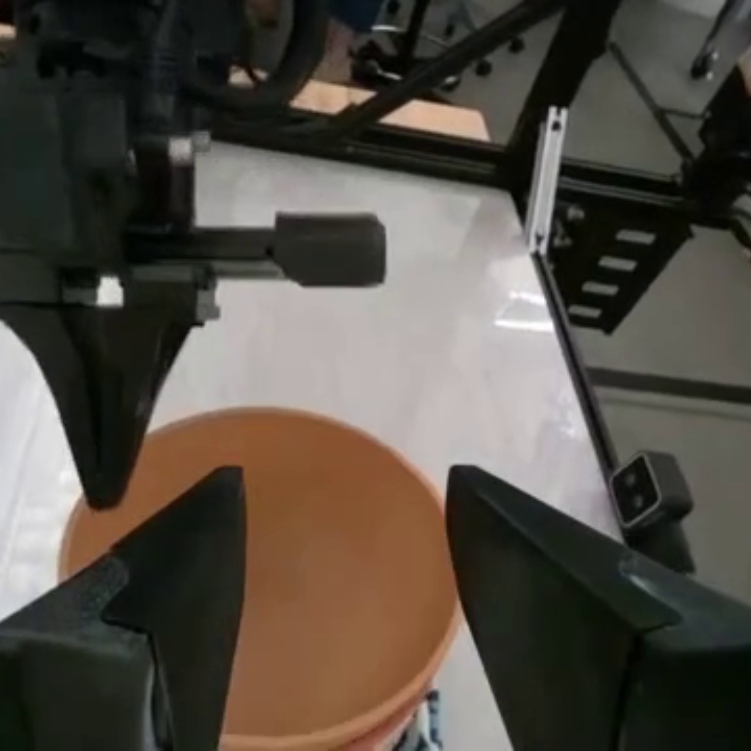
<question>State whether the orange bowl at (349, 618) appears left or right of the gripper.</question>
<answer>right</answer>
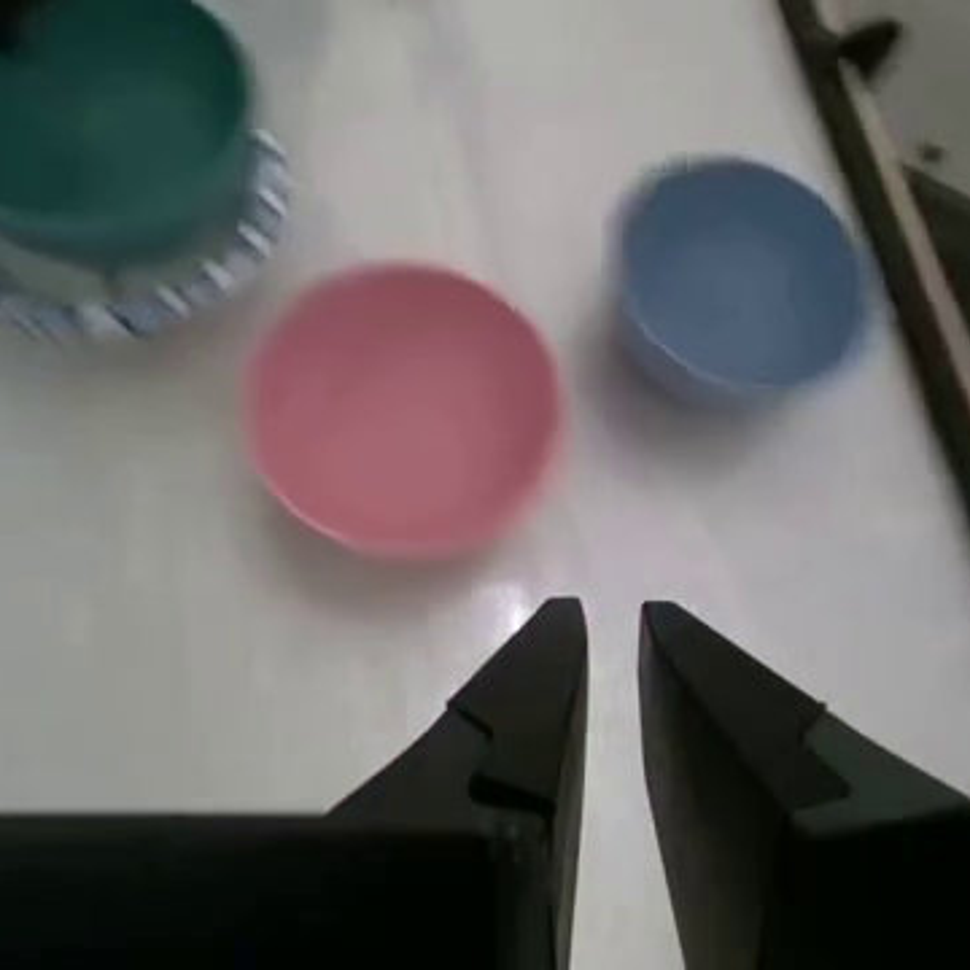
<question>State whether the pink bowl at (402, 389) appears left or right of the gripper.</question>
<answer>left</answer>
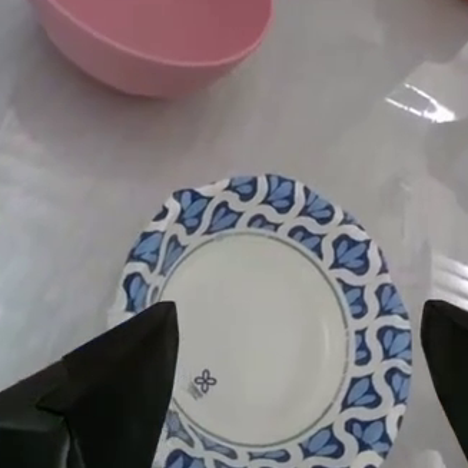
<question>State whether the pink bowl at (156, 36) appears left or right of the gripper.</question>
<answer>left</answer>
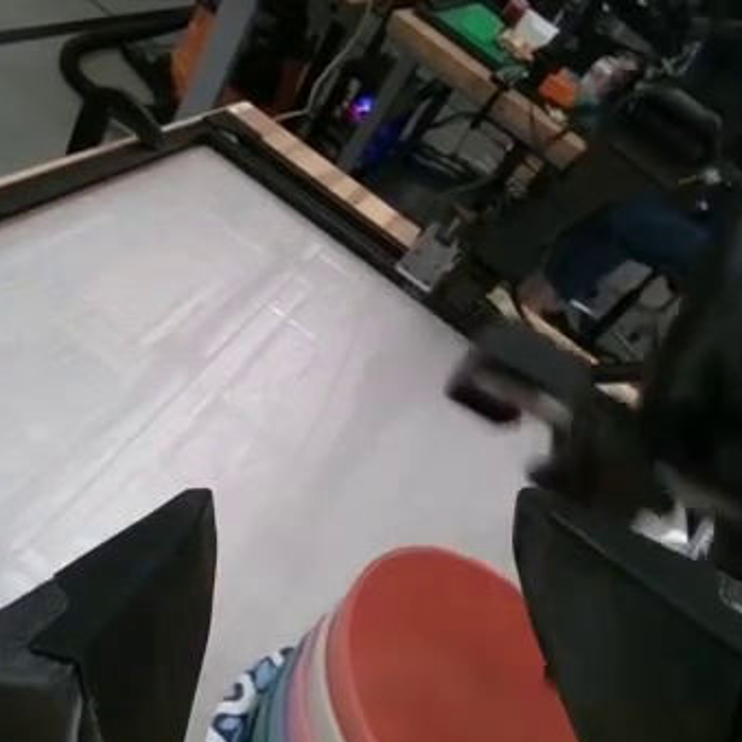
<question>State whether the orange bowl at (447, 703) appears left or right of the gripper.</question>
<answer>right</answer>
